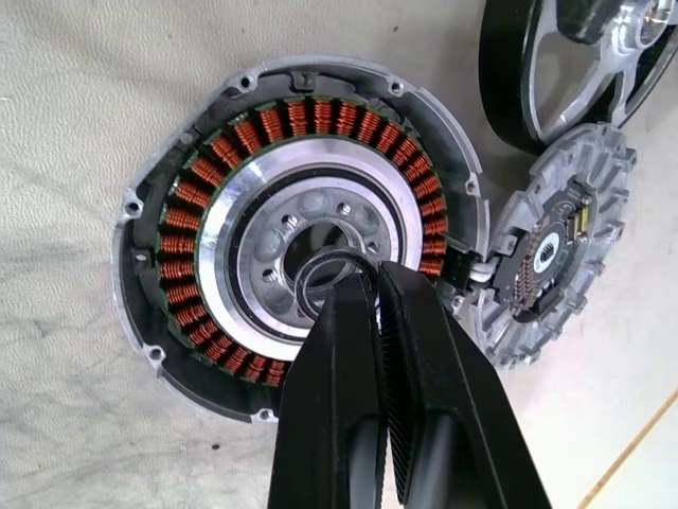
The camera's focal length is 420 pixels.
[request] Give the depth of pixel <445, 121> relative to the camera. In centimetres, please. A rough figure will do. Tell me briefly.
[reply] Roughly 11 centimetres from the viewpoint.
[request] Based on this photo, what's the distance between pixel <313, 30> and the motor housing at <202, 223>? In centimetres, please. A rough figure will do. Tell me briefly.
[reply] ~6 centimetres
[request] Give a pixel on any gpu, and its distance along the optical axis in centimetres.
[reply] This photo doesn't show any gpu.
